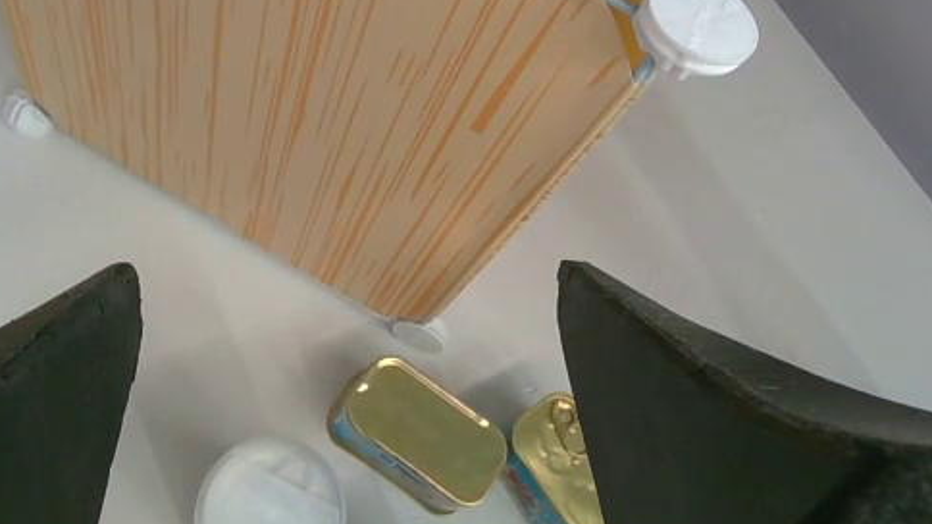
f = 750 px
Prompt: For the white lid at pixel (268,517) to come in line with the fixed gripper, does it have to move right? (Y/N)
Response: Y

Prompt: Toward which side of the picture must the gold tin at pixel (393,420) be pushed to come into line with the gripper?
Response: left

